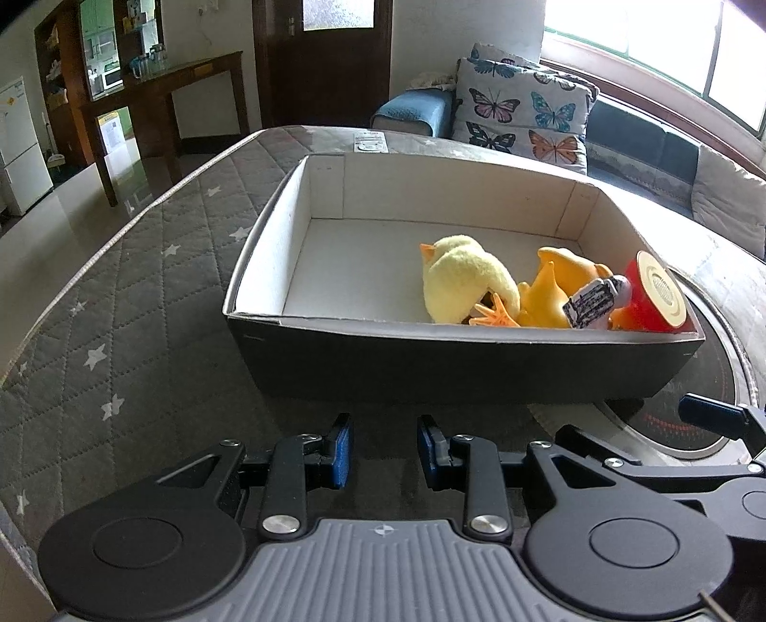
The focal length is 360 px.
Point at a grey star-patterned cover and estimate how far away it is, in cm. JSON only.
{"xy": [120, 311], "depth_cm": 24.7}
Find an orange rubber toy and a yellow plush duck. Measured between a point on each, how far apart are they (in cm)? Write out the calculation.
Orange rubber toy: pixel (551, 292), depth ≈ 20.4 cm
Yellow plush duck: pixel (465, 283), depth ≈ 19.6 cm
Difference in the image plane ≈ 5.9 cm
Depth difference = 20.4 − 19.6 = 0.8 cm
Straight-line distance = √(difference in the image plane² + depth difference²) = √(5.9² + 0.8²) = 6.0 cm
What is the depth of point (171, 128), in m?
1.93
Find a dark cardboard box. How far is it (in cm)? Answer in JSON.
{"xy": [431, 369], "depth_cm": 16.9}
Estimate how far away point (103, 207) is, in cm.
182.8
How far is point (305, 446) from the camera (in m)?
0.10
